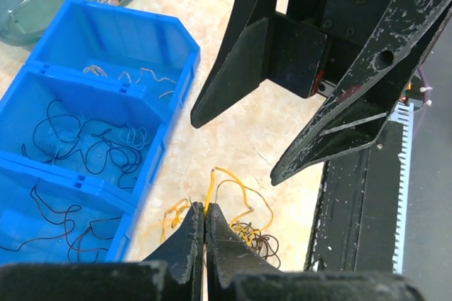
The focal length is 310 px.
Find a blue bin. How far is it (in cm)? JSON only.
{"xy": [124, 45], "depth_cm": 57.9}
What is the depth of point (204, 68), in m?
0.595
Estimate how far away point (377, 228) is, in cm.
46.6
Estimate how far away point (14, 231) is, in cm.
48.6
